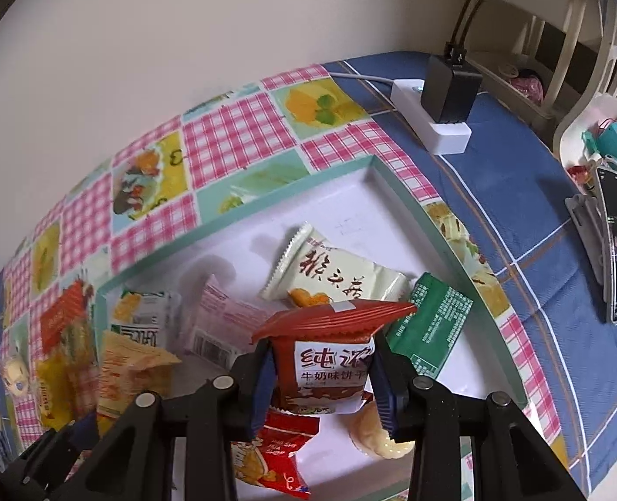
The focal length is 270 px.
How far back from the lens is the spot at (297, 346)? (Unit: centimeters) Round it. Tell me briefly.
9 cm, roughly.

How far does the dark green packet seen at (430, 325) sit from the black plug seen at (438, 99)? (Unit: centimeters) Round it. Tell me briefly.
Roughly 21 cm.

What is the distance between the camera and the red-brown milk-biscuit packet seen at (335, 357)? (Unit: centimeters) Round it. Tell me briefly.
Close to 9 cm.

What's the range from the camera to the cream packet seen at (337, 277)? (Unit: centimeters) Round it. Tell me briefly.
The depth is 18 cm.

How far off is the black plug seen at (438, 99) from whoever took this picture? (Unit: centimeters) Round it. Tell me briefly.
Looks like 21 cm.

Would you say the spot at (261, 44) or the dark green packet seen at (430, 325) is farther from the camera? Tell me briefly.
The spot at (261, 44) lies farther out.

